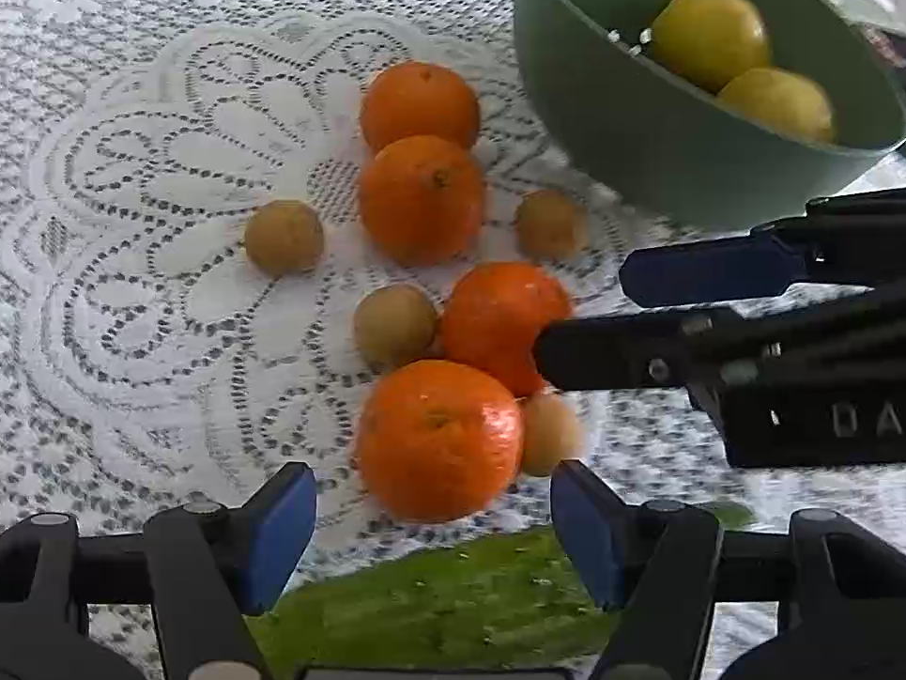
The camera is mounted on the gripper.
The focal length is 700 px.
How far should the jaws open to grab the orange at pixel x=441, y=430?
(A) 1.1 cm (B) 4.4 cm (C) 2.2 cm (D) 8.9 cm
B
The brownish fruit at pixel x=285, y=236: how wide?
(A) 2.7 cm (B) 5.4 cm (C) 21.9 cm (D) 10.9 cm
A
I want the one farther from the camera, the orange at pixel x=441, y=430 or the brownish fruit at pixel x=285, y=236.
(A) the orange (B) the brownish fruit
B
